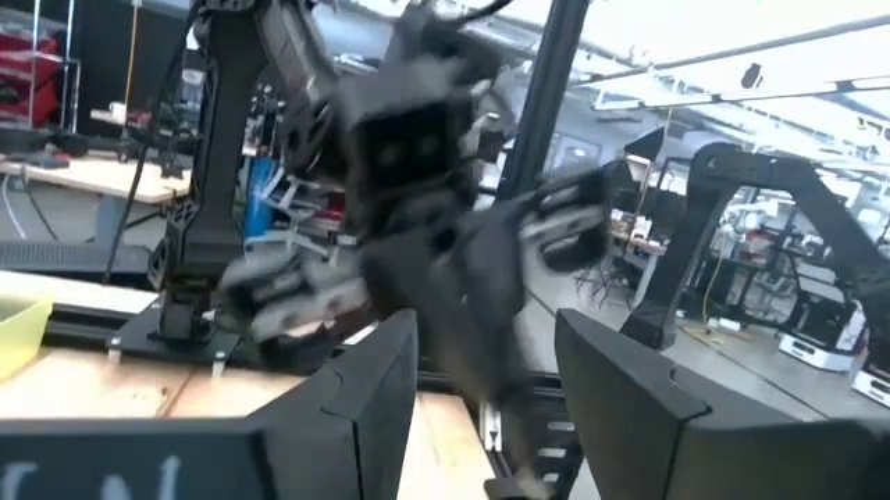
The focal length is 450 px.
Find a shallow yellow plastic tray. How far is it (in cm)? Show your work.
Location: (25, 311)
Endpoints: (26, 297), (26, 364)
Apparent span = 364 − 297 = 67 px
Physical span ≈ 7.0 cm
Distance = focal length × physical span ÷ apparent span = 450 × 7.0 ÷ 67 = 47.0 cm
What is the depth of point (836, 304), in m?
3.800
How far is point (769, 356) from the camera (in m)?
4.077
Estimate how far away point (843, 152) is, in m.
3.899
